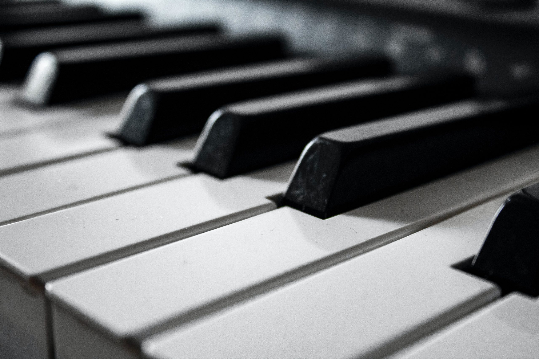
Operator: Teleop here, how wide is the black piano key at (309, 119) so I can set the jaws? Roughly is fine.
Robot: Approximately 0.01 m.
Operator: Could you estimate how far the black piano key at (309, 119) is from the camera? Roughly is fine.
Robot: Approximately 0.24 m.
